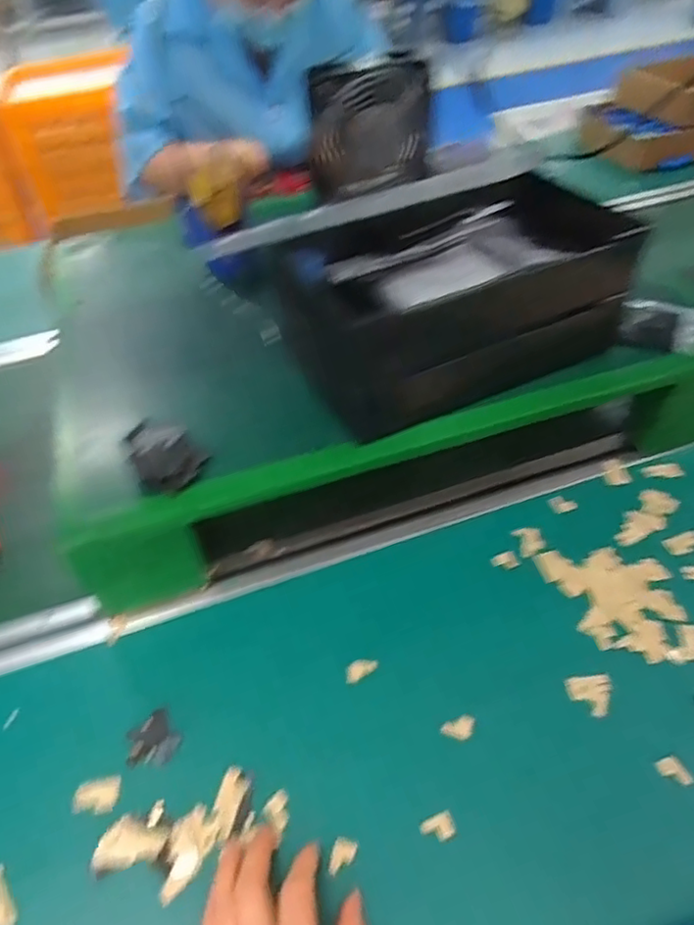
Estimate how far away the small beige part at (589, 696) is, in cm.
43.7
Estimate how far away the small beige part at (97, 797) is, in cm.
41.4
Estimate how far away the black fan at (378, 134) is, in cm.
73.0
